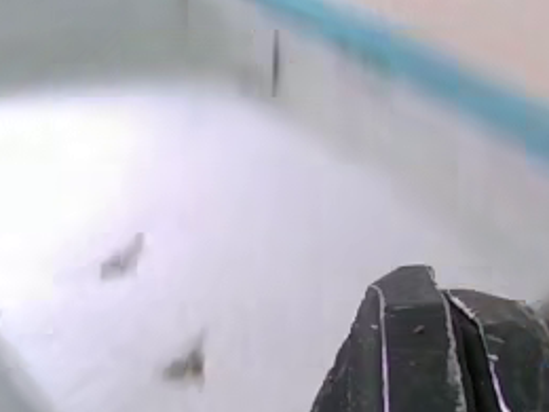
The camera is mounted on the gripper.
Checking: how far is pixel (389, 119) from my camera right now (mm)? Approximately 289 mm.
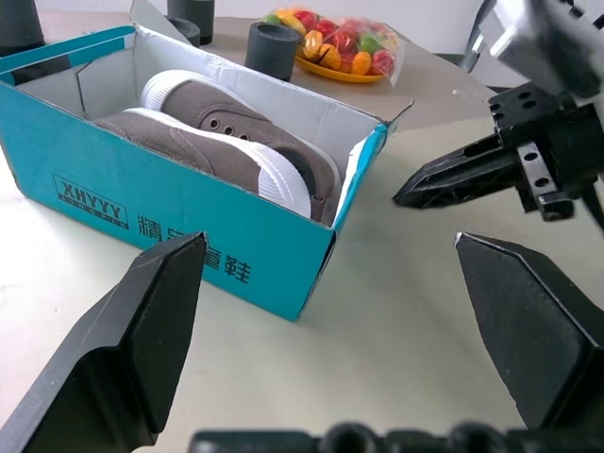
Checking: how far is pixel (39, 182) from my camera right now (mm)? Approximately 228 mm.
